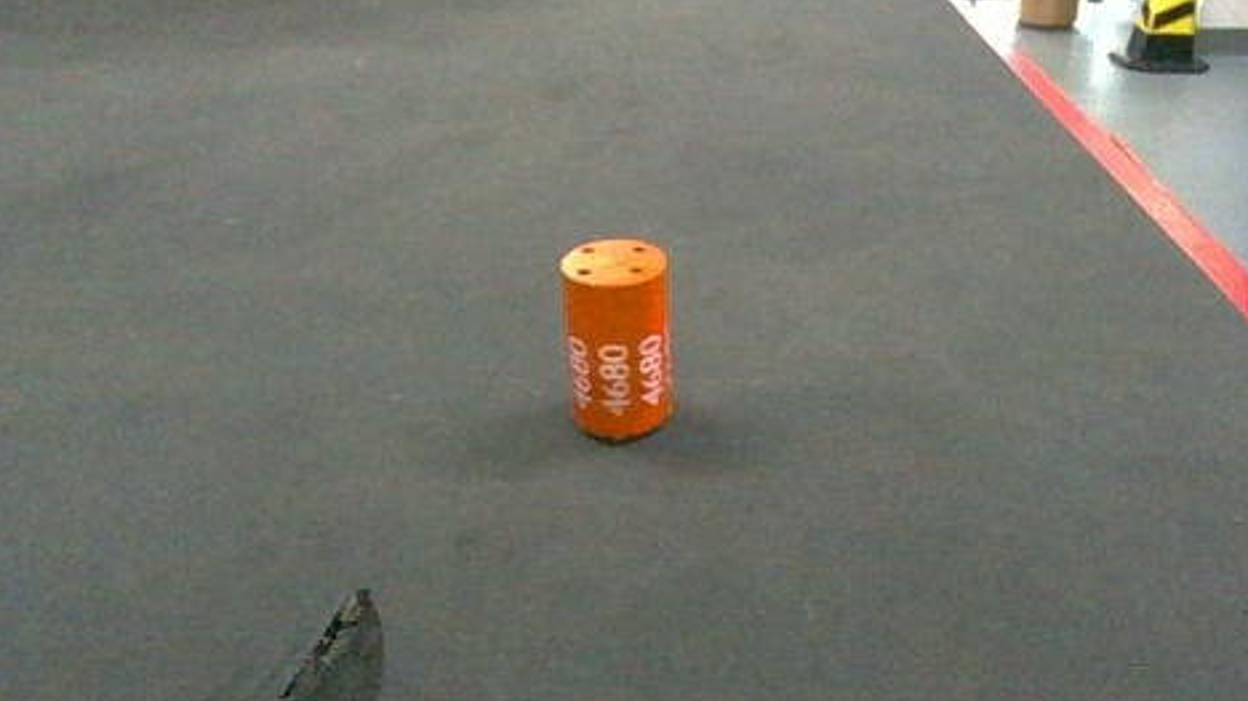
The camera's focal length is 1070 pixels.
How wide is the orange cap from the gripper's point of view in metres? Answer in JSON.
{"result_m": 0.043}

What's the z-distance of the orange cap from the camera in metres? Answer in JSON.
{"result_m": 0.442}

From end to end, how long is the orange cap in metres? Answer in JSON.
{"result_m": 0.087}

